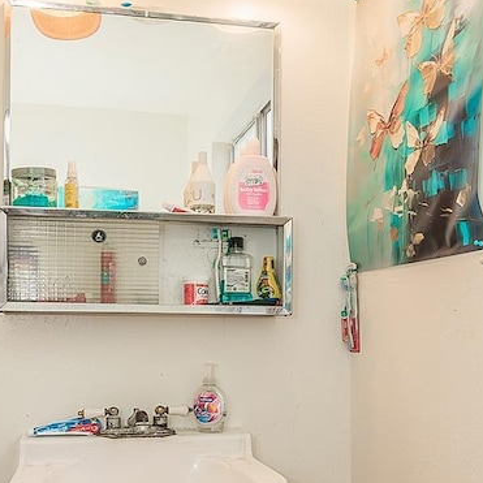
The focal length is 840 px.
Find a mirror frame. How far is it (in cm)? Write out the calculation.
Position in the image: (151, 14)
Edges: (5, 46), (279, 85)
Size in the image = sqrt((279 - 5)**2 + (85 - 46)**2) = 277 px
Real size ~ 57.5 cm
Depth = focal length * real size / size in the image = 840 * 57.5 / 277 = 174.4 cm
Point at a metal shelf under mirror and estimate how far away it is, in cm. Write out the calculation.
Position in the image: (130, 259)
Edges: (0, 259), (289, 262)
Size in the image = sqrt((289 - 0)**2 + (262 - 259)**2) = 289 px
Real size ~ 57.7 cm
Depth = focal length * real size / size in the image = 840 * 57.7 / 289 = 167.7 cm
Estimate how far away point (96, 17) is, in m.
1.679
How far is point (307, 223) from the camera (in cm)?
177.1
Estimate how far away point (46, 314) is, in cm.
167.1
